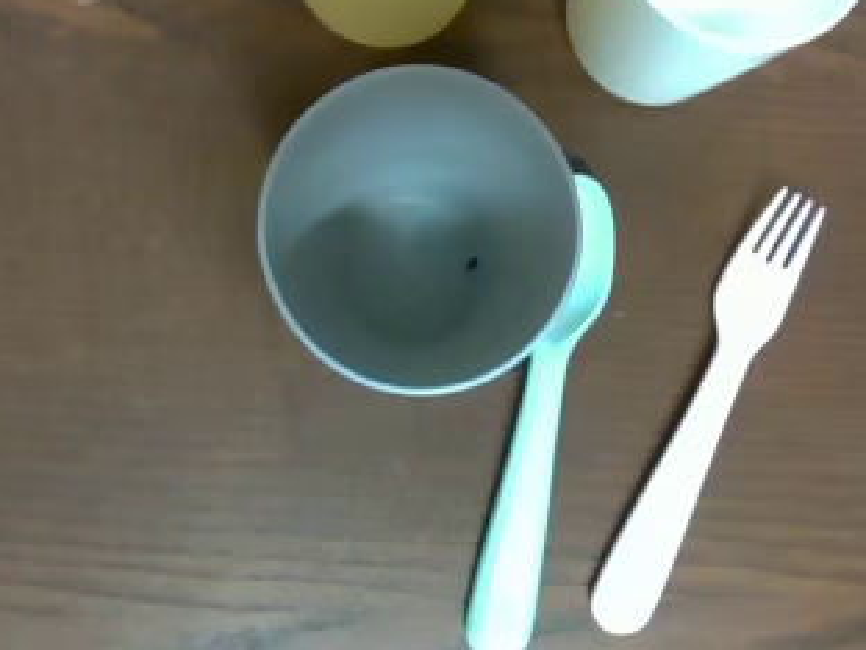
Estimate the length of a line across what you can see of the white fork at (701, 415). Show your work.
Actual size ≈ 16.5 cm
Endpoints: (610, 632), (796, 192)
Size in pixels = √((796 − 610)² + (632 − 192)²) = 478 px
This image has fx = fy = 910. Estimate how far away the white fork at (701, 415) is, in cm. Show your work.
Distance = focal length × actual size / size in pixels = 910 × 16.5 / 478 = 31.4 cm
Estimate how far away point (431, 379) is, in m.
0.225
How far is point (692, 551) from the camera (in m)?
0.315
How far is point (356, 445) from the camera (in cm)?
29.4
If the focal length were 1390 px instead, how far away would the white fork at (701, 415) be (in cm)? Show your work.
Distance = focal length × actual size / size in pixels = 1390 × 16.5 / 478 = 48.0 cm
